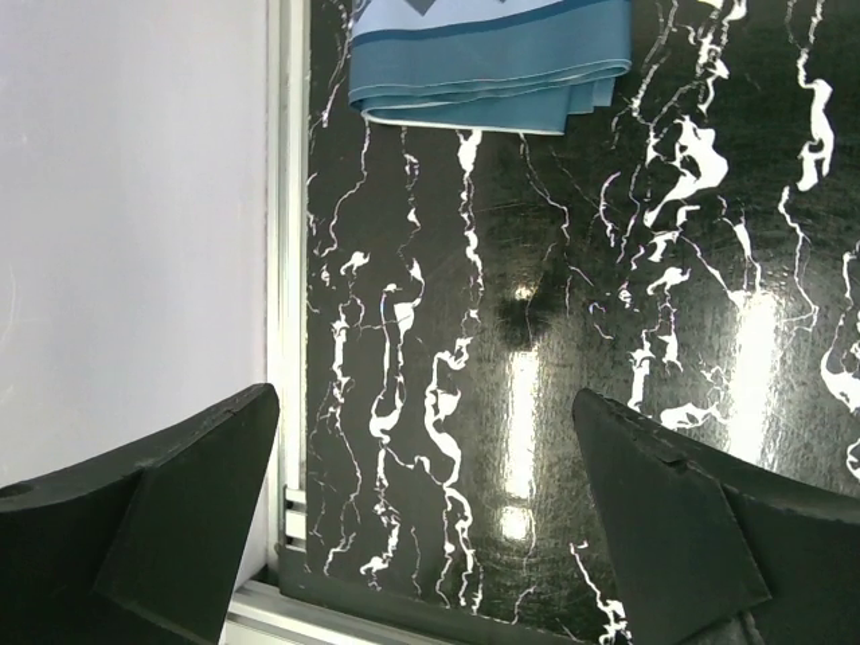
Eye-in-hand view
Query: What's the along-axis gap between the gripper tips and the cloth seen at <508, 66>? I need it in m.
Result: around 0.213 metres
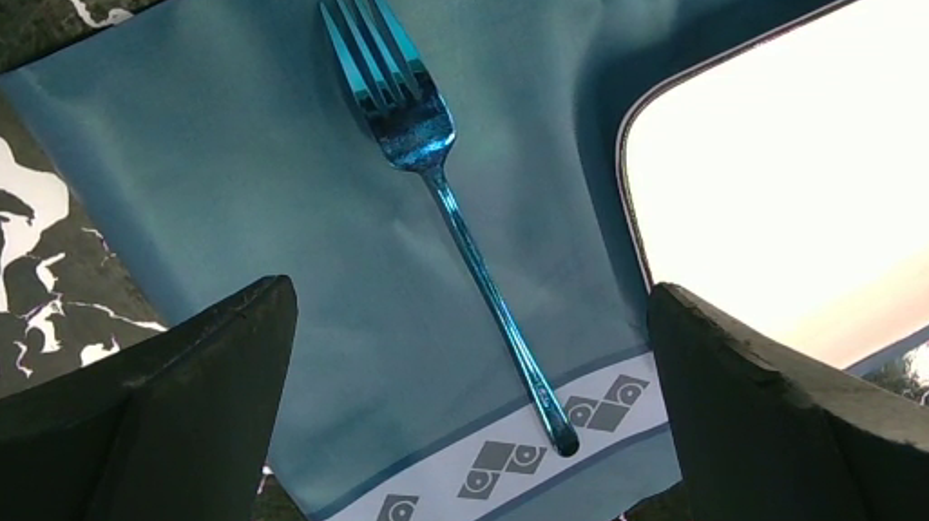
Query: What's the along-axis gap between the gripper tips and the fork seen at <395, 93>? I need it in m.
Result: around 0.084 metres
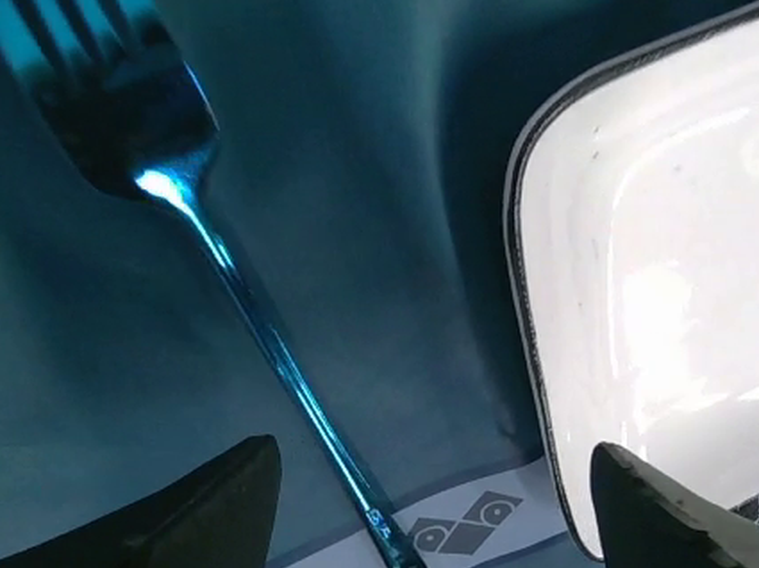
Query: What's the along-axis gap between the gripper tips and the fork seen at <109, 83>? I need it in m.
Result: around 0.026 metres
